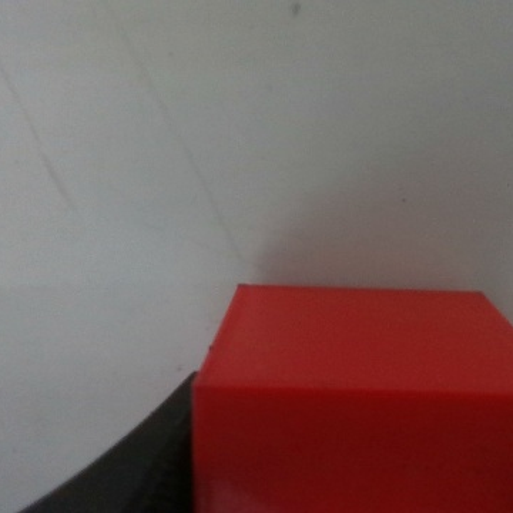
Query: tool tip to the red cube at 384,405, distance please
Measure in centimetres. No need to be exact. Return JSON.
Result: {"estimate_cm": 3}
